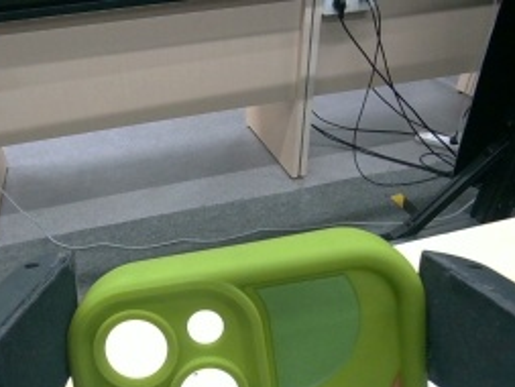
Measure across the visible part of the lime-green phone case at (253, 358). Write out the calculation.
Real size ≈ 7.4 cm
Opposite edges: (70, 358), (424, 358)
Apparent size = 424 - 70 = 354 px
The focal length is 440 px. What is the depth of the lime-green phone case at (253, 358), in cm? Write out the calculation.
Depth = focal length * real size / apparent size = 440 * 7.4 / 354 = 9.2 cm
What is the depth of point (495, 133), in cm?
125.3
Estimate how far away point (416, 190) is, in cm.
163.1
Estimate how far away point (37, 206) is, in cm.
171.5
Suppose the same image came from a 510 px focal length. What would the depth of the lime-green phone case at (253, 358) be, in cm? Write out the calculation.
Depth = focal length * real size / apparent size = 510 * 7.4 / 354 = 10.7 cm
